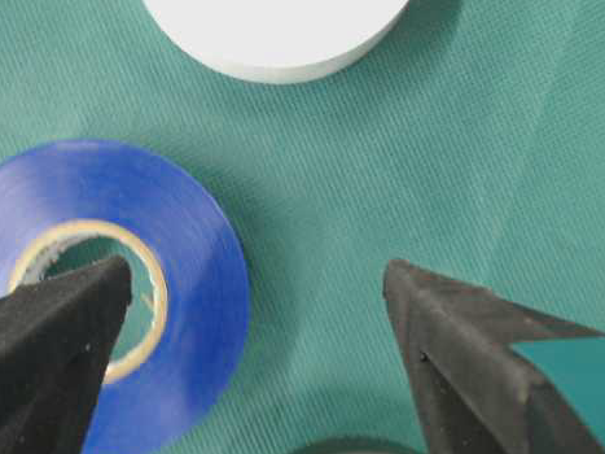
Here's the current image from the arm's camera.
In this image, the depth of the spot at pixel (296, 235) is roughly 21.3 cm.
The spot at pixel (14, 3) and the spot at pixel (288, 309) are 10.4 cm apart.
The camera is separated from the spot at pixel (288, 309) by 21.1 cm.
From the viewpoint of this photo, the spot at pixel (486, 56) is 21.9 cm away.
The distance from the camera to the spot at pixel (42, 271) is 20.0 cm.
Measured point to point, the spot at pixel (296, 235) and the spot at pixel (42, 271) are 6.3 cm apart.
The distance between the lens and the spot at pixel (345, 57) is 20.3 cm.
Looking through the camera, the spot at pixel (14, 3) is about 21.4 cm away.
